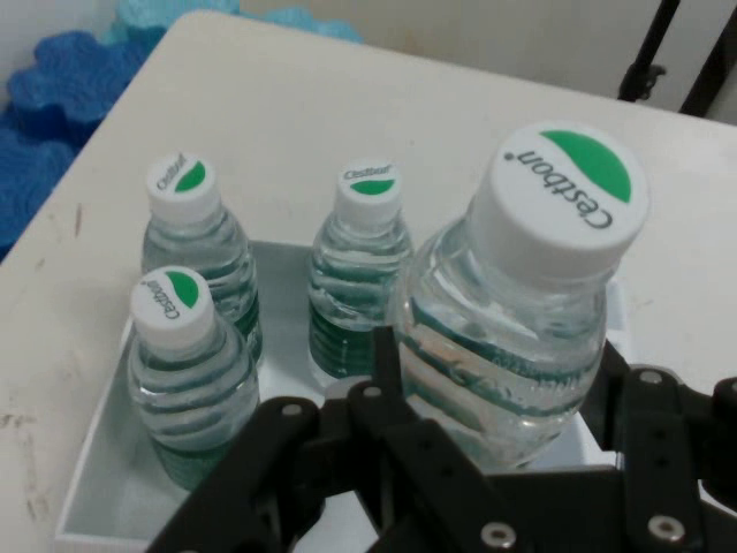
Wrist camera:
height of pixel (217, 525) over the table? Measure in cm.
32.2 centimetres
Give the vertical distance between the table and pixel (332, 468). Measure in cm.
29.3 centimetres
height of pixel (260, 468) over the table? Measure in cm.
31.3 centimetres
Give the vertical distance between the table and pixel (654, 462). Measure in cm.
32.6 centimetres
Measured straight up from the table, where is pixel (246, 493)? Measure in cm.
31.7 centimetres
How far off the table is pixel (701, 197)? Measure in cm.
0.0 centimetres
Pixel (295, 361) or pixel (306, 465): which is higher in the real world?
pixel (306, 465)
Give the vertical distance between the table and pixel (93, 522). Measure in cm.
4.1 centimetres
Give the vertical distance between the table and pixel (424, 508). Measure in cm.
32.7 centimetres
